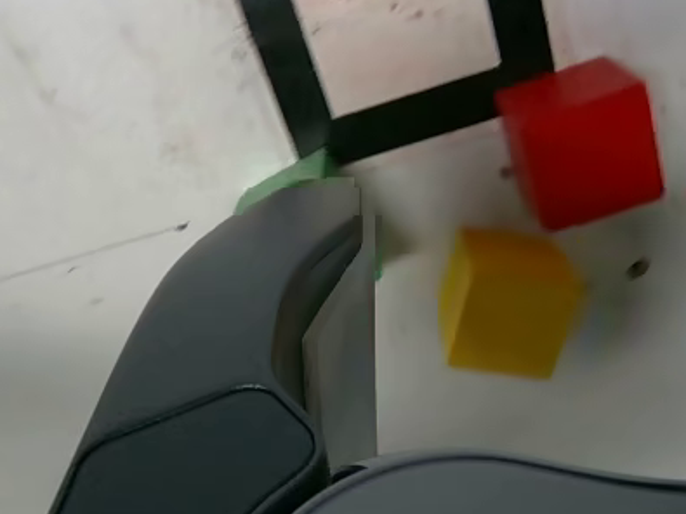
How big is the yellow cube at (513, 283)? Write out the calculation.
Physical size ≈ 5.5 cm
Edge pixels: (501, 373), (520, 232)
Apparent size = √((520 - 501)² + (373 - 232)²) = 142 px
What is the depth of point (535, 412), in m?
0.306
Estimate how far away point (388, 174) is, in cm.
25.4
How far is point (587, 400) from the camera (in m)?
0.302
